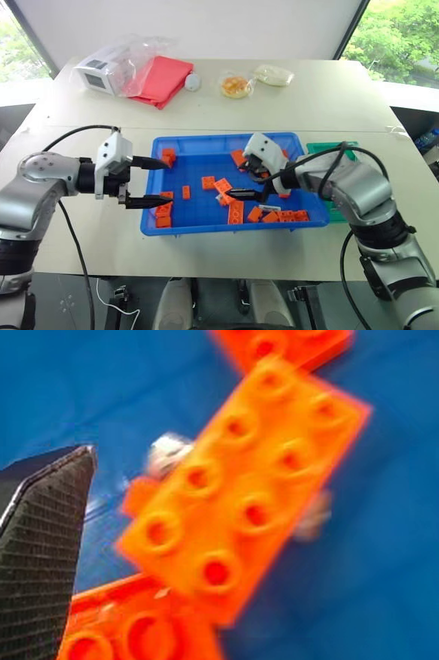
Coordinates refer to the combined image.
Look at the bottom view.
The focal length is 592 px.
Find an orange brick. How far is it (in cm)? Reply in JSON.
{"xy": [245, 488], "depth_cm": 14.5}
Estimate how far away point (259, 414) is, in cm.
15.1
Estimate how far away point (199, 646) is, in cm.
14.4
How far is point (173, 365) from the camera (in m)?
0.190
